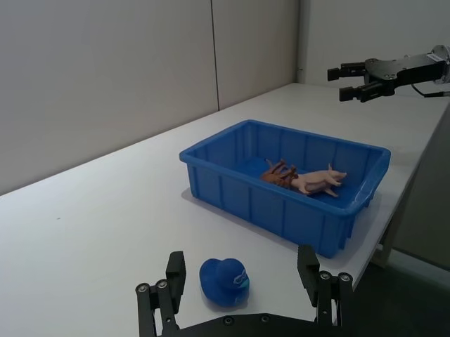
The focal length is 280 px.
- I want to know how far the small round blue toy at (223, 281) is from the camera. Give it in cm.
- 24.5 centimeters
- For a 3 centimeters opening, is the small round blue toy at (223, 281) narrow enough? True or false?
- False
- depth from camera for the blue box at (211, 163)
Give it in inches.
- 14.1 inches
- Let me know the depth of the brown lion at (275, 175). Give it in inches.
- 15.3 inches
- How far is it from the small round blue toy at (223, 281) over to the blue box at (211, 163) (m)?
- 0.155 meters
